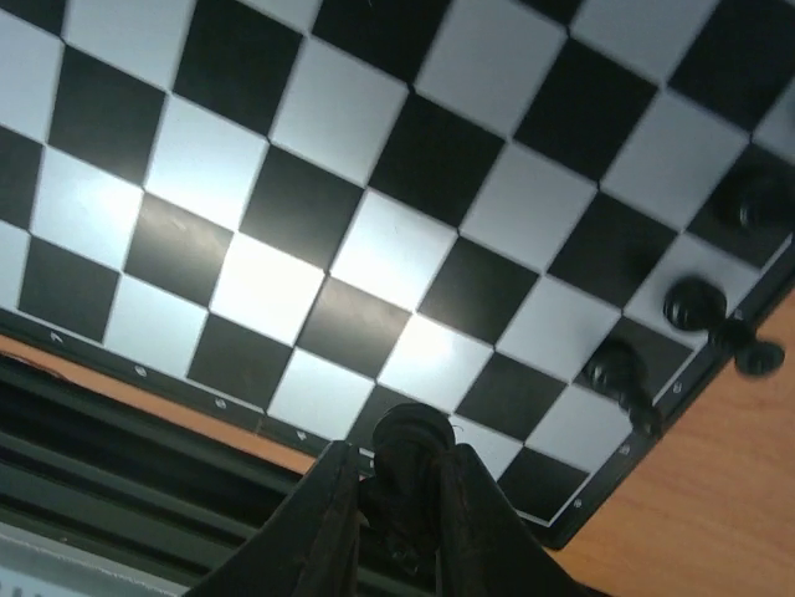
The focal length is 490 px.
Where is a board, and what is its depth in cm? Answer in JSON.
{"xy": [296, 217], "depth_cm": 15.5}
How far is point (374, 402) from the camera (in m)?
0.18
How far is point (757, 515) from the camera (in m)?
0.22
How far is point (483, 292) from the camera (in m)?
0.16
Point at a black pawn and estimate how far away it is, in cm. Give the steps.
Pixel: (614, 370)
Opposite edges: (596, 352), (661, 417)
Size in pixels = √((661 - 596)² + (417 - 352)²) = 92 px
Physical size ≈ 3.1 cm
Depth = focal length · physical size / size in pixels = 490 · 3.1 / 92 = 16.5 cm
